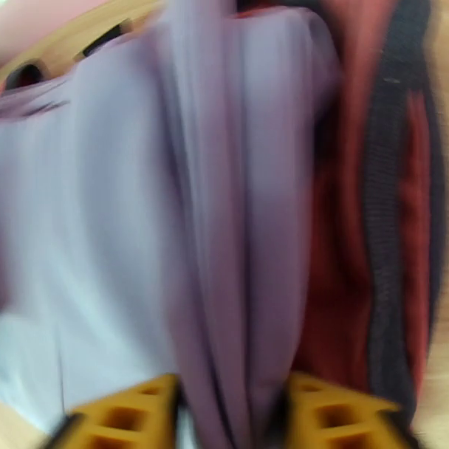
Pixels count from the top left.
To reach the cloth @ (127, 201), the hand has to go left.
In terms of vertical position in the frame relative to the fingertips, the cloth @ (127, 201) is further up.
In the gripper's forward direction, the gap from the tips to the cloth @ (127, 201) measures 15 mm.
